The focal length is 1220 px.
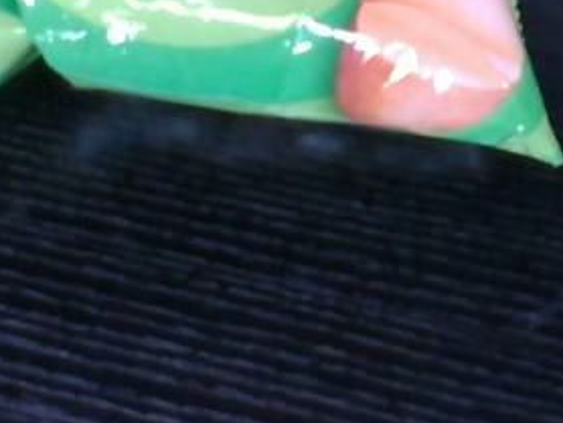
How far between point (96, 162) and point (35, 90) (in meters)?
0.03

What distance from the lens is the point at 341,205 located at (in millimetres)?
306

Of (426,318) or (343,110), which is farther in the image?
(426,318)

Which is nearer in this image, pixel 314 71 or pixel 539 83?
pixel 314 71

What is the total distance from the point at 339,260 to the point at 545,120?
6.6 centimetres

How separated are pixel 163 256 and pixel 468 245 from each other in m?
0.08

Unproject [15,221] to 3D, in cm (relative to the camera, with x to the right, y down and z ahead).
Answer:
(-6.8, 0.2, 31.3)

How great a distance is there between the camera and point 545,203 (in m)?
0.30

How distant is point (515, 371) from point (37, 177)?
12.8cm

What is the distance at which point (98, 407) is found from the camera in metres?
0.31

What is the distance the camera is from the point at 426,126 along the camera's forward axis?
263mm

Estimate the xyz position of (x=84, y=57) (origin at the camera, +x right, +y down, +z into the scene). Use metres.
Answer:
(-0.040, -0.031, 0.245)

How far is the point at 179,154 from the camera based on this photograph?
1.018ft

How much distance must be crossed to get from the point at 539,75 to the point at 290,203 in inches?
2.74

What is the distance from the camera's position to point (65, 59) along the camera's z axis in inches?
9.63

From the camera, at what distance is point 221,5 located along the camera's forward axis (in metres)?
0.24

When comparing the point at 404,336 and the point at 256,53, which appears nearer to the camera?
the point at 256,53

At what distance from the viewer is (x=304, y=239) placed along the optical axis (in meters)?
0.31

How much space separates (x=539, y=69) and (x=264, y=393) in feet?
0.34

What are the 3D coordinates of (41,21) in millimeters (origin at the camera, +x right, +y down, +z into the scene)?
(-47, -37, 238)

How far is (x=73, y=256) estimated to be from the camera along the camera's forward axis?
31.1 centimetres
